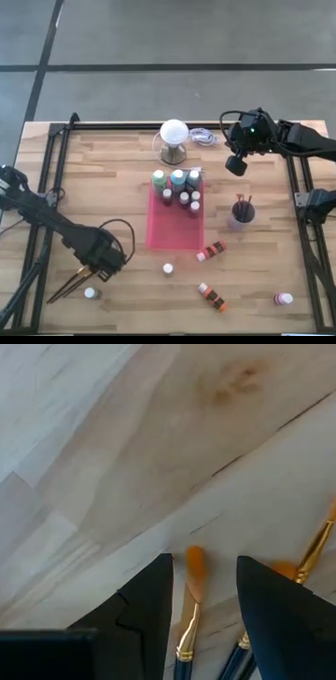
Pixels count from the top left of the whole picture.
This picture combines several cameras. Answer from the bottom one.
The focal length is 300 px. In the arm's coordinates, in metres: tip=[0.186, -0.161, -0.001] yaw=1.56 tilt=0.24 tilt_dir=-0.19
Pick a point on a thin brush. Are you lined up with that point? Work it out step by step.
Thin brush: pixel (192, 588)
Going straight down, the gripper lands at: (205, 567)
Offset right in the image ≈ -0.005 m
Offset up in the image ≈ -0.012 m
Image right, in the arm's axes = (cos(yaw), sin(yaw)) = (cos(1.56), sin(1.56)) = (0.011, 1.000)
Image up, in the arm's axes = (-sin(yaw), cos(yaw)) = (-1.000, 0.011)
Move = offset right × image right + offset up × image up = -0.005 × (0.011, 1.000) + (-0.012) × (-1.000, 0.011) = (0.012, -0.005) m
New position = tip + move = (0.186, -0.161) + (0.012, -0.005) = (0.198, -0.166) m
Distance to move = √(0.012² + (-0.005)²) = 0.013 m
Lined up (within 0.02 m)? 0.013 < 0.02, so yes
